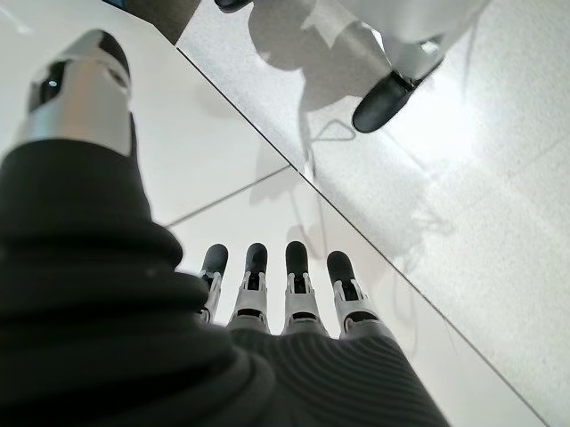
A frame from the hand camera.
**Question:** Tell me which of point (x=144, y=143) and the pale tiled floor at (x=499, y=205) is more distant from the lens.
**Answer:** the pale tiled floor at (x=499, y=205)

